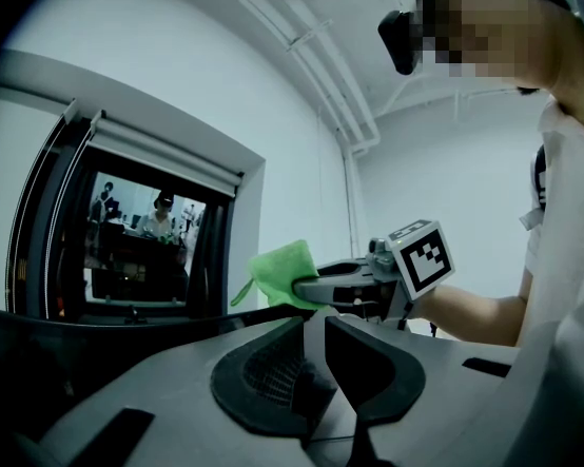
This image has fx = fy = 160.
[INFO] direct distance the surface at <300, 135>–the surface at <216, 244>: 91.6 centimetres
[INFO] sensor-to-surface at <216, 244> distance: 78.0 centimetres
[INFO] the surface at <248, 190> or the surface at <300, 135> farther away: the surface at <300, 135>
[INFO] the surface at <455, 226> camera distance: 111.1 centimetres
